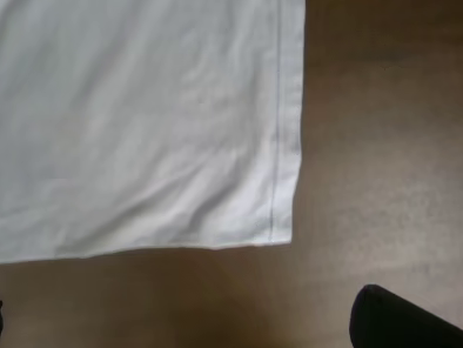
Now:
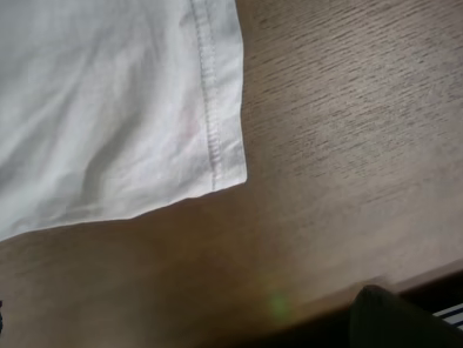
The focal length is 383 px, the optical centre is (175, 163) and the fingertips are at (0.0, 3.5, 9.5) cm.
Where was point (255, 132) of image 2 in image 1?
[301, 210]
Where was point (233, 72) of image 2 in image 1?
[293, 171]
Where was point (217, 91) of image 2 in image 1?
[282, 180]
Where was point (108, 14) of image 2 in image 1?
[232, 129]
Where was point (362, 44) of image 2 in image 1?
[373, 169]
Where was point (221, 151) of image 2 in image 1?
[278, 218]
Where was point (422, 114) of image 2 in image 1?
[410, 222]
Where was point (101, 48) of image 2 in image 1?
[223, 145]
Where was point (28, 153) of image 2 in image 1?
[164, 194]
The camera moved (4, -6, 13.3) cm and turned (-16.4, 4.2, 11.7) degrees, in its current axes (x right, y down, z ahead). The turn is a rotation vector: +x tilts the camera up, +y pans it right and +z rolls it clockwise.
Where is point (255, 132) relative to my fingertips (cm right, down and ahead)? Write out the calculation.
Same point in image 1: (301, 210)
Lens distortion: small
Corrected for the turn = (301, 210) rotated by (16.4, -4.2, -11.7) degrees = (268, 77)
Parallax in y = 77 - 132 = -55 px
Pixels from centre = 77 - 163 = -86 px
Depth = (focal length * move down - pixels from centre * move ahead) / parallax = (383 * (-6) - (-86) * 13.3) / (-55) = (-2298 - (-1143.8)) / (-55) = -1154.2 / (-55) = 21.0 cm
Right of the camera = (x - centre x) * depth / focal length = (255 - 175) * 21.0 / 383 = 4.4 cm
Down from the camera = (y - centre y) * depth / focal length = (132 - 163) * 21.0 / 383 = -1.7 cm
From the fingertips = (right, down, depth) - fingertips = (4.4, -1.7, 21.0) - (0.0, 3.5, 9.5) = (4.4, -5.2, 11.5) cm
Would the fingertips close on that exact spot? no
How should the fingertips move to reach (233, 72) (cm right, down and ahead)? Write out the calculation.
Same point in image 1: (293, 171)
Lens distortion: small
Corrected for the turn = (293, 171) rotated by (16.4, -4.2, -11.7) degrees = (255, 38)
Parallax in y = 38 - 72 = -34 px
Pixels from centre = 38 - 163 = -125 px
Depth = (focal length * move down - pixels from centre * move ahead) / parallax = (383 * (-6) - (-125) * 13.3) / (-34) = (-2298 - (-1662.5)) / (-34) = -635.5 / (-34) = 18.7 cm
Right of the camera = (x - centre x) * depth / focal length = (233 - 175) * 18.7 / 383 = 2.8 cm
Down from the camera = (y - centre y) * depth / focal length = (72 - 163) * 18.7 / 383 = -4.4 cm
From the fingertips = (right, down, depth) - fingertips = (2.8, -4.4, 18.7) - (0.0, 3.5, 9.5) = (2.8, -7.9, 9.2) cm
Would the fingertips close on that exact spot? no
